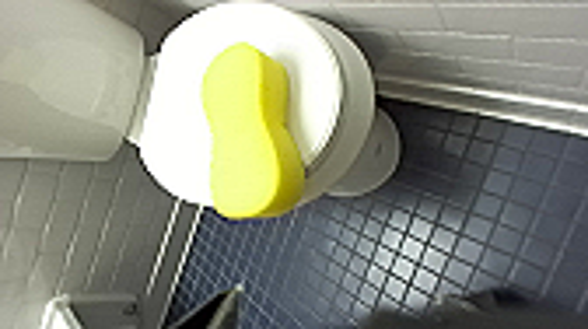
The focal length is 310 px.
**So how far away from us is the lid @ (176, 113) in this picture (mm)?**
The camera is 604mm from the lid @ (176, 113).

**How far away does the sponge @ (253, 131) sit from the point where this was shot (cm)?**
About 37.7cm from the camera.

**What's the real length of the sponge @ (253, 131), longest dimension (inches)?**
My estimate is 8.8in.

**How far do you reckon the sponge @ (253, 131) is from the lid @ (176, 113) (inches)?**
~11.6in

